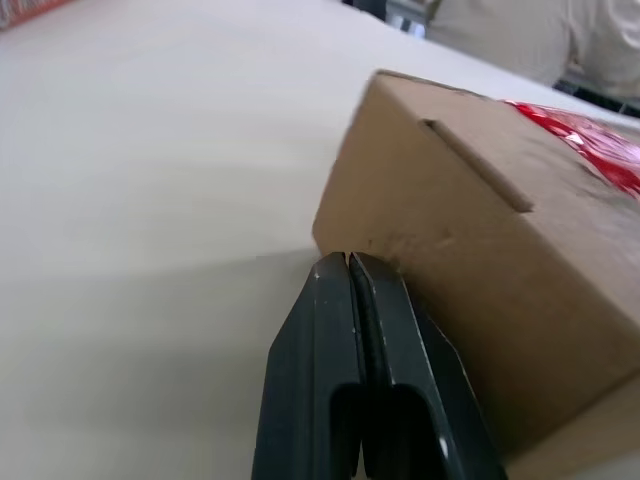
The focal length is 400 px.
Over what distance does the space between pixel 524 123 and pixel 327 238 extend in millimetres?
69

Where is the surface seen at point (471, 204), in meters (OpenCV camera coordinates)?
(0.028, -0.007, 0.073)

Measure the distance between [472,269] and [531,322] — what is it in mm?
13

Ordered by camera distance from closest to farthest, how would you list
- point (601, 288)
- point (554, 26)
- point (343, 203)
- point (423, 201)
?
1. point (601, 288)
2. point (423, 201)
3. point (343, 203)
4. point (554, 26)

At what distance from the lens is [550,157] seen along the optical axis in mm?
97

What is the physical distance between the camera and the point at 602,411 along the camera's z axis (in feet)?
0.20

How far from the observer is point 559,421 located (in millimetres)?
61

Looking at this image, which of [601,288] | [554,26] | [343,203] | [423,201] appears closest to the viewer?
[601,288]

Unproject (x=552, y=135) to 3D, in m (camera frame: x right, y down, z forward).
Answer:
(0.069, -0.031, 0.115)

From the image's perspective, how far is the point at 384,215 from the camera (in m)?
0.10

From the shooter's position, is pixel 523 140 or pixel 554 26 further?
pixel 554 26

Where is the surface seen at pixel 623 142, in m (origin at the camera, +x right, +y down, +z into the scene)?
(0.102, -0.033, 0.130)

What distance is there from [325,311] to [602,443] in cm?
6.0

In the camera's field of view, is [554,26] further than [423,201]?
Yes

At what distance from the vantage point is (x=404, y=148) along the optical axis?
0.09 meters

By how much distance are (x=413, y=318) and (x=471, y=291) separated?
13mm

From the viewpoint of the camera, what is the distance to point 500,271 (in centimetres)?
6.7

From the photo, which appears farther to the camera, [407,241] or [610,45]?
[610,45]

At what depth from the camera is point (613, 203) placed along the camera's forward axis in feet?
0.28

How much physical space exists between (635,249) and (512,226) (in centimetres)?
2.5

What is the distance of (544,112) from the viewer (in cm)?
13.4

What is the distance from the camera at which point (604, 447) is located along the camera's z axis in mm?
77
